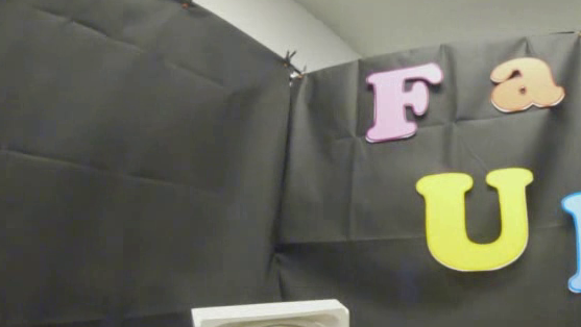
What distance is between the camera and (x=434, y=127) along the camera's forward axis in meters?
1.025

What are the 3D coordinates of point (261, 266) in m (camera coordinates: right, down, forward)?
(-0.118, 0.398, 1.128)

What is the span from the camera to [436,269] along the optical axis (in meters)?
0.812

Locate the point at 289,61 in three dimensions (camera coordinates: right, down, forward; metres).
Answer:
(-0.036, -0.575, 1.620)

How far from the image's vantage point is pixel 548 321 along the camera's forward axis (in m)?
0.554

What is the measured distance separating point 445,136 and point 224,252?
830mm

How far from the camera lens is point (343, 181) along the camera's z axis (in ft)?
3.785

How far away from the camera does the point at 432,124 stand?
1037 mm

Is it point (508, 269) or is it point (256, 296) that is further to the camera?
point (256, 296)

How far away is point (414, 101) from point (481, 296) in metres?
0.787

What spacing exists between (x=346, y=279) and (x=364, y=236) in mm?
165

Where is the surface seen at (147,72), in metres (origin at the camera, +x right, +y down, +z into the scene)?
(-0.469, -0.329, 0.949)

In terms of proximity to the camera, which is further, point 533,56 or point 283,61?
point 283,61

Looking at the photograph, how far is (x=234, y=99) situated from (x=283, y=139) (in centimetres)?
30.2

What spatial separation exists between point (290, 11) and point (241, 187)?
7.163ft

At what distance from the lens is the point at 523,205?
729 mm

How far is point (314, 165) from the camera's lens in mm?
1279

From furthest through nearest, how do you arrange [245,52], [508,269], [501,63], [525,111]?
[245,52], [501,63], [525,111], [508,269]

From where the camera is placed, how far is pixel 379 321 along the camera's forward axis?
846mm

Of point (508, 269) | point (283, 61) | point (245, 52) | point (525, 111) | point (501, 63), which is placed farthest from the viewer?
point (283, 61)

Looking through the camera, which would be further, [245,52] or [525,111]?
[245,52]

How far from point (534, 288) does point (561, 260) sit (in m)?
0.115

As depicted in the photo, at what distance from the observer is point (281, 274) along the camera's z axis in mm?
1141
